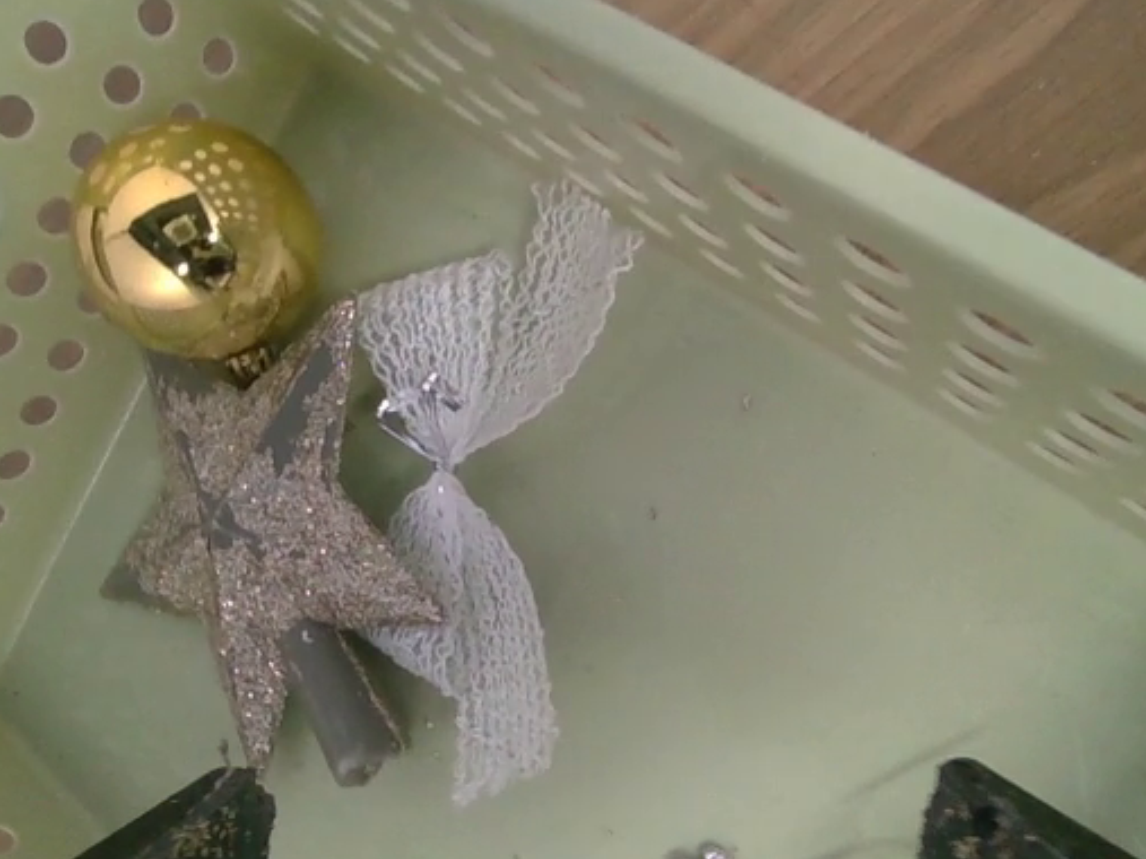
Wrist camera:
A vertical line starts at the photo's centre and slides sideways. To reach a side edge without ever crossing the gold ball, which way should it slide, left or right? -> right
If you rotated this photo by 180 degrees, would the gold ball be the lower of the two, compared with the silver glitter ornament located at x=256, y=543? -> yes
